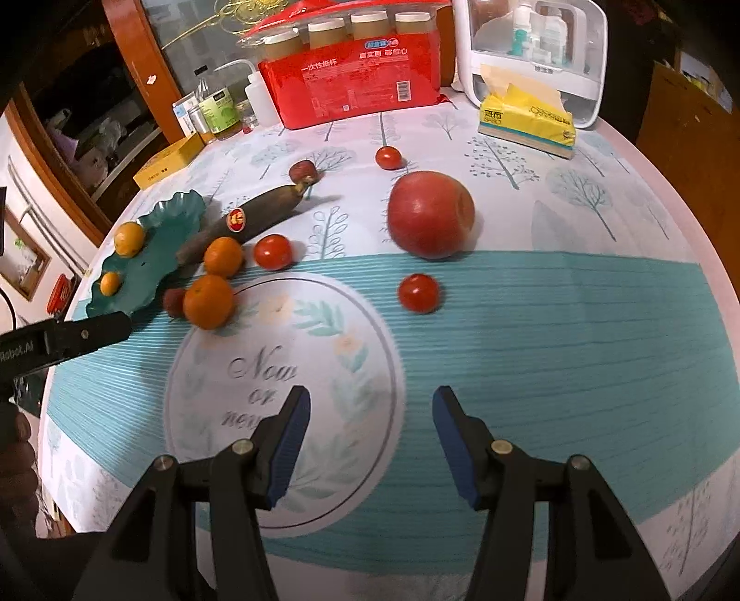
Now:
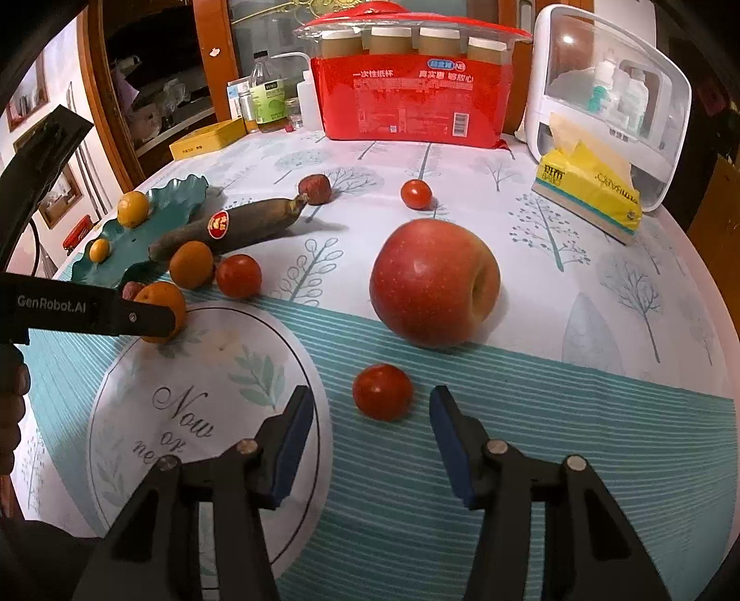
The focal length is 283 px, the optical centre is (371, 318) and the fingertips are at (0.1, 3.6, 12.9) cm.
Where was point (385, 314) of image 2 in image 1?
[403, 244]
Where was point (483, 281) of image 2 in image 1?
[462, 205]
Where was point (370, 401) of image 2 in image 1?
[414, 300]
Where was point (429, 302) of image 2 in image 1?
[433, 224]
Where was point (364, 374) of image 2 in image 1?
[403, 283]
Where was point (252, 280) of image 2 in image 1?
[287, 251]
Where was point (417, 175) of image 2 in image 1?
[382, 143]
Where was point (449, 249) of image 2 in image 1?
[436, 189]
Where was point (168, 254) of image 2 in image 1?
[198, 255]
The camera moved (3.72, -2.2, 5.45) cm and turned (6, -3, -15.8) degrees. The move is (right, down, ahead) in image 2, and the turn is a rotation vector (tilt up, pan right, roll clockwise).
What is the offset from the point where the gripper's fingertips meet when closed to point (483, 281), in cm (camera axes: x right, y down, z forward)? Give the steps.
Same point in image 1: (462, 205)
Lens distortion: too large to triangulate
Depth ~ 12.6 cm
Right of the camera ~ 5.3 cm
Down from the camera ~ -1.7 cm
From the fingertips = (right, down, depth) - fingertips = (5.3, -1.7, 12.6) - (0.1, 3.6, 12.9) = (5.2, -5.3, -0.3) cm
Between the fingers? no
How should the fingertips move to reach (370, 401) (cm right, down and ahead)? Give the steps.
Same point in image 1: (414, 300)
Lens distortion: small
With the camera's turn undone = (414, 300) rotated by (-6, 3, 15.8) degrees = (428, 344)
Shift in x = 428 - 370 = 58 px
Pixels from centre = 428 - 371 = 57 px
Depth = (focal length * move right - pixels from centre * move ahead) / shift = (283 * 3.72 - 57 * 5.45) / 58 = (1052.76 - 310.65) / 58 = 742.11 / 58 = 12.8 cm
Right of the camera = (x - centre x) * depth / focal length = (370 - 371) * 12.8 / 283 = 0.0 cm
Down from the camera = (y - centre y) * depth / focal length = (401 - 318) * 12.8 / 283 = 3.8 cm
From the fingertips = (right, down, depth) - fingertips = (0.0, 3.8, 12.8) - (0.1, 3.6, 12.9) = (-0.1, 0.2, -0.1) cm
Between the fingers? yes
